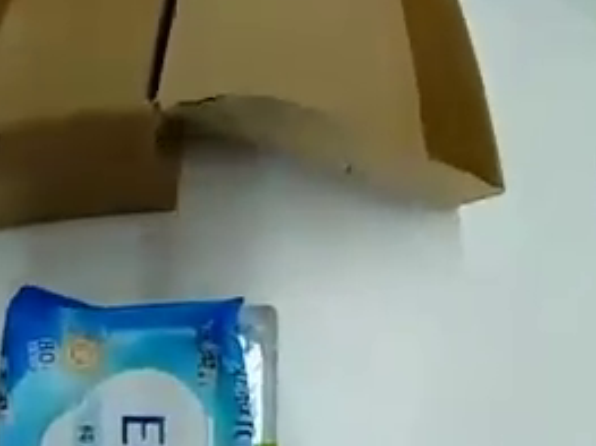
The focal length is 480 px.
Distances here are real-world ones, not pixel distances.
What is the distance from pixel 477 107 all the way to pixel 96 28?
236 millimetres

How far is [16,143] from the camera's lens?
161 mm

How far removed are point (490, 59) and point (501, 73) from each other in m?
0.013

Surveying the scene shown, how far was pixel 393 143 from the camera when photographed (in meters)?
0.173

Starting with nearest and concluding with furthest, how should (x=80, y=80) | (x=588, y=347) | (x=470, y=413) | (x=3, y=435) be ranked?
1. (x=3, y=435)
2. (x=470, y=413)
3. (x=588, y=347)
4. (x=80, y=80)

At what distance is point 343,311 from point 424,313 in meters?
0.042

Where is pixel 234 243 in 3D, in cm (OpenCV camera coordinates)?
(-3.1, 1.0, 23.6)

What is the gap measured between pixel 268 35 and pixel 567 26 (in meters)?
0.304

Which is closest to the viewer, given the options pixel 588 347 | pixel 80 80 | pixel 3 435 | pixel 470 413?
pixel 3 435

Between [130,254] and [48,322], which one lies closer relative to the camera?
[48,322]

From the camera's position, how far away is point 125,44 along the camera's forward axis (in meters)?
0.279

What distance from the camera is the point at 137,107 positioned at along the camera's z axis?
0.158 metres

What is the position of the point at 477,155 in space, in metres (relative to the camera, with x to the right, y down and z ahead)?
(0.090, -0.039, 0.235)

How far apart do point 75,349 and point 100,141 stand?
0.271 feet

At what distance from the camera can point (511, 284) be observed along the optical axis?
24.7 cm

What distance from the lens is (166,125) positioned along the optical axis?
17.6 cm

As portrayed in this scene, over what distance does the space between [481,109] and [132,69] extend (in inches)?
7.71

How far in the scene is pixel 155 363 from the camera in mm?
176

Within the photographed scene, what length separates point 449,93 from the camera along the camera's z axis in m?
0.258

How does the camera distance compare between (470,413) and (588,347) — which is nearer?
(470,413)

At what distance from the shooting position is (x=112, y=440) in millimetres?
162

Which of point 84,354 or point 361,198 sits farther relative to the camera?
point 361,198

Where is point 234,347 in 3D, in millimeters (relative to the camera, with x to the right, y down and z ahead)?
(-25, 48, 180)
